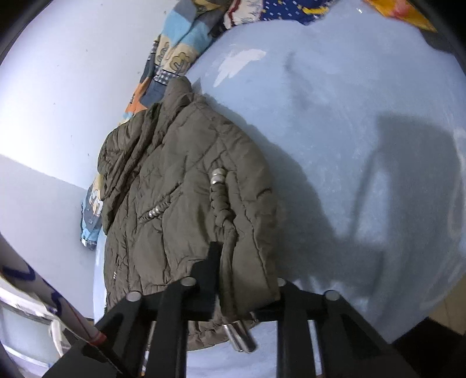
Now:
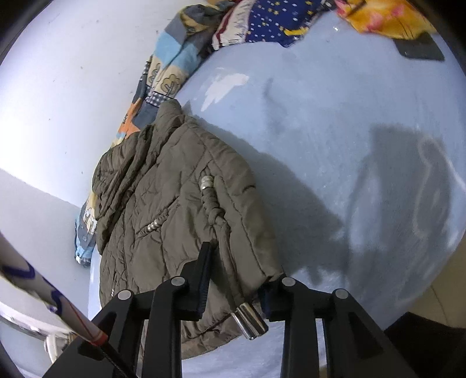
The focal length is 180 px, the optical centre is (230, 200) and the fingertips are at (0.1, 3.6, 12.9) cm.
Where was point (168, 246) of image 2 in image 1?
[169, 237]
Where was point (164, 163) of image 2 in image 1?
[169, 144]
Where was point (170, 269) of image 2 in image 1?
[171, 263]
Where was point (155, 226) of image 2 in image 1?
[156, 213]
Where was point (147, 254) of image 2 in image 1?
[148, 242]
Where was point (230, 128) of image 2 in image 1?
[246, 104]
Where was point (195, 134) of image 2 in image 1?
[205, 117]
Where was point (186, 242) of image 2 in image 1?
[190, 237]
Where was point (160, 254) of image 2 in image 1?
[161, 244]
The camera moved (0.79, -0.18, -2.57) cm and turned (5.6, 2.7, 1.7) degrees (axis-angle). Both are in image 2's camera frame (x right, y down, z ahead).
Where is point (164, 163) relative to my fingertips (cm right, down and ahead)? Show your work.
Match in image 1: (169, 144)
Lens distortion: small
Corrected for the turn = (169, 144) rotated by (-5.6, -2.7, -1.7) degrees = (160, 164)
Shift in x = 160 - 164 = -4 px, too small to triangulate
Depth by eye ~ 27.6 cm
Right of the camera ~ -10.6 cm
Down from the camera ~ -6.1 cm
From the fingertips = (right, down, depth) - fingertips = (-10.6, -6.1, 27.6) - (0.1, 3.6, 12.9) = (-10.7, -9.7, 14.7) cm
Would closing now pinch that exact spot? no
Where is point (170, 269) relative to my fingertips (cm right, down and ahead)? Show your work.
Match in image 1: (171, 263)
Lens distortion: too large to triangulate
Depth by eye ~ 17.7 cm
Right of the camera ~ -6.4 cm
Down from the camera ~ 7.5 cm
From the fingertips = (right, down, depth) - fingertips = (-6.4, 7.5, 17.7) - (0.1, 3.6, 12.9) = (-6.5, 3.9, 4.8) cm
Would closing now pinch that exact spot? no
